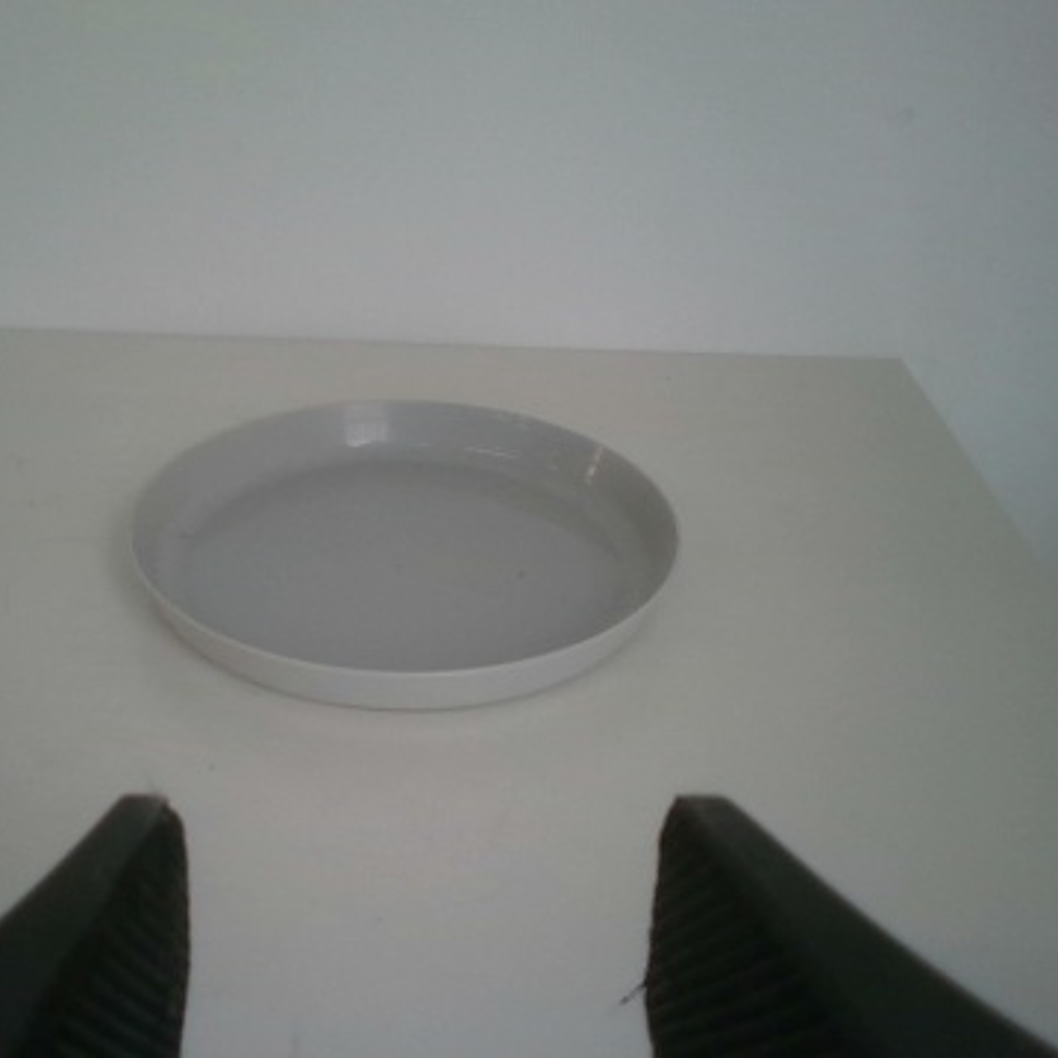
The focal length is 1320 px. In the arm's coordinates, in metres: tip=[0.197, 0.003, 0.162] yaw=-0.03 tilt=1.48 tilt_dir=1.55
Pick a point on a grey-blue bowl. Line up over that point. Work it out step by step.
Grey-blue bowl: at (407, 548)
Going straight down, the gripper lands: below the picture
Gap right in the picture ≈ 0.006 m
Gap up in the picture ≈ 0.330 m
Picture right, in the arm's axes = (cos(yaw), sin(yaw)) = (cos(-0.03), sin(-0.03)) = (1.000, -0.030)
Picture up, in the arm's axes = (-sin(yaw), cos(yaw)) = (0.030, 1.000)
Move = gap right * picture right + gap up * picture up = 0.006 * (1.000, -0.030) + 0.330 * (0.030, 1.000) = (0.016, 0.330) m
Goal = tip + move = (0.197, 0.003) + (0.016, 0.330) = (0.213, 0.333) m
Distance to move = sqrt(0.016^2 + 0.330^2) = 0.330 m
Lined up already (within 0.02 m)? 0.330 >= 0.02, so no
